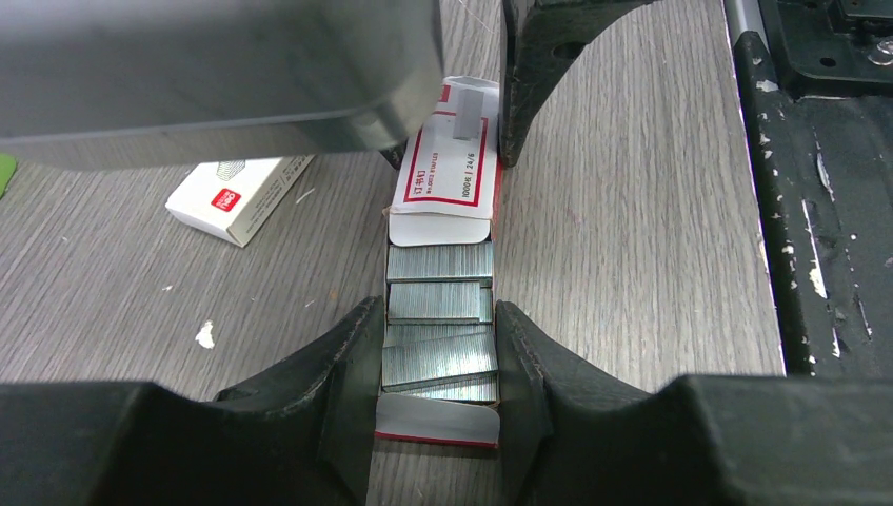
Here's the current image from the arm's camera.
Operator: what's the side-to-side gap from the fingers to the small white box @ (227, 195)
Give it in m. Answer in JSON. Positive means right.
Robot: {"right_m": -0.078}
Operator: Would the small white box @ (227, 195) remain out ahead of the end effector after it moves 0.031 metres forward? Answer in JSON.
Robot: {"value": true}
